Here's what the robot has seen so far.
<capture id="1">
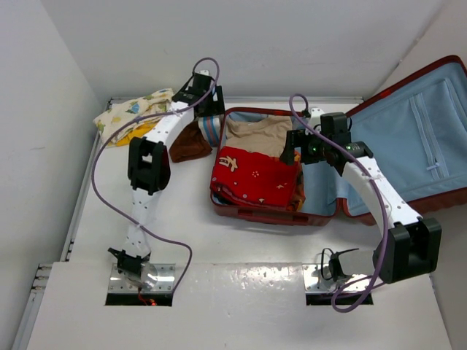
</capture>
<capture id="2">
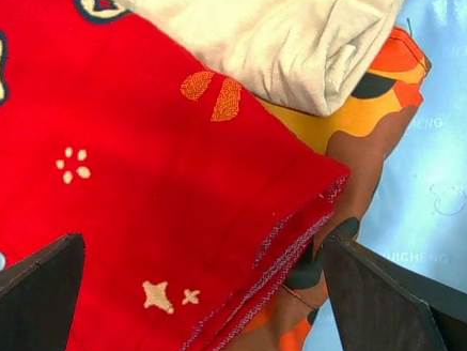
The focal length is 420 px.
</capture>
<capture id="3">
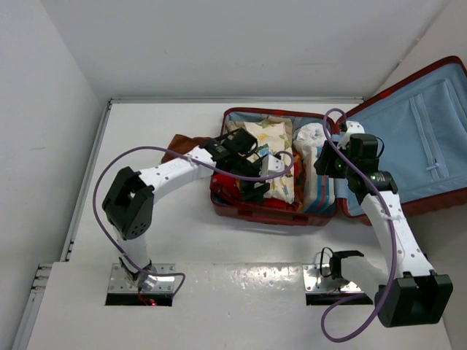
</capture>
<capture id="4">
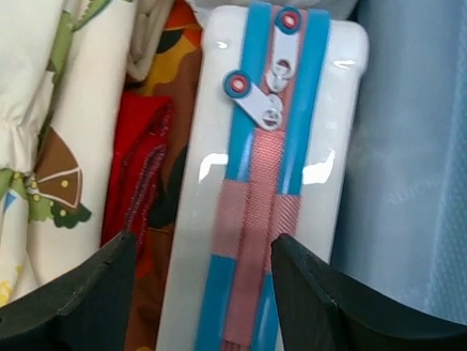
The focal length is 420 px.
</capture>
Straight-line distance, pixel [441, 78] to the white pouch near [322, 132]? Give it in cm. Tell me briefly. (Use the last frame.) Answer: Close to 7.2 cm.
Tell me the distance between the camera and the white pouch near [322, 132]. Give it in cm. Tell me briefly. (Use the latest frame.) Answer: I'd estimate 19.1 cm.
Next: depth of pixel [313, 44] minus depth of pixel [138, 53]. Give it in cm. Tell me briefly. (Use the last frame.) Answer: I'd say -8.9 cm.
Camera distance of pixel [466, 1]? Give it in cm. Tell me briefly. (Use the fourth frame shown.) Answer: About 21.4 cm from the camera.
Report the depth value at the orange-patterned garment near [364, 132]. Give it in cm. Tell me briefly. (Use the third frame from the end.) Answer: Close to 24.3 cm.
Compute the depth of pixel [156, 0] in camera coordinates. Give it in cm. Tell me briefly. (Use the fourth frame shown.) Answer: About 28.9 cm from the camera.
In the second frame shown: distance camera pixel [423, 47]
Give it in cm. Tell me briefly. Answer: 28.1 cm or so.
